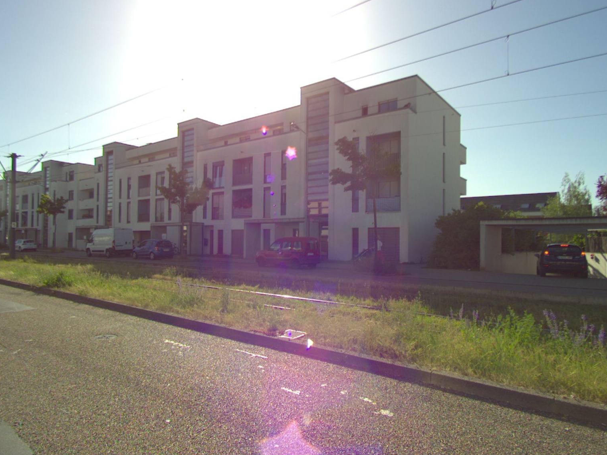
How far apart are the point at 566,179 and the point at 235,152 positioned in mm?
42441

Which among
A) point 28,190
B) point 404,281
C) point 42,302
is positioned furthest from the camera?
point 28,190

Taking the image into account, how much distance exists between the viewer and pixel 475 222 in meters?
23.7

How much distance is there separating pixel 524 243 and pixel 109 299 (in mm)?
26607

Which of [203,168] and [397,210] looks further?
[203,168]

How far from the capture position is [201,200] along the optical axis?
28.3 meters

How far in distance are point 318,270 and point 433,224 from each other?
471 inches

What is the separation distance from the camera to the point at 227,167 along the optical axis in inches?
1412

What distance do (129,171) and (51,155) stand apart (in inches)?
761

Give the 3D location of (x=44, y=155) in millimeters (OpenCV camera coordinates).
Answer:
(-18315, -4956, 26987)

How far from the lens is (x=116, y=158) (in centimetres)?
4764

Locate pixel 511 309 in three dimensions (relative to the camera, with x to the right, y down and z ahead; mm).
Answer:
(4558, 1757, 9119)

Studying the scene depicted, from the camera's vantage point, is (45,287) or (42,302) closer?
(42,302)

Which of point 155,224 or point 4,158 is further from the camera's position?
point 155,224

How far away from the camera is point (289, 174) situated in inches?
1249

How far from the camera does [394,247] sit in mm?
26595

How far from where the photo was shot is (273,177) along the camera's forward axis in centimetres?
3266

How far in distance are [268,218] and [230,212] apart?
4501mm

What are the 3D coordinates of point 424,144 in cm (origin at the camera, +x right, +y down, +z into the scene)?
(841, -567, 2863)

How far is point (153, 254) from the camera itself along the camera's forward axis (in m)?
29.2

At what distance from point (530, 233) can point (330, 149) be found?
48.7 ft

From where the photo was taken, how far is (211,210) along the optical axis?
121ft

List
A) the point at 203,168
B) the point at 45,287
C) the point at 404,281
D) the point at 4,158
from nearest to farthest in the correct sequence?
the point at 45,287
the point at 404,281
the point at 4,158
the point at 203,168
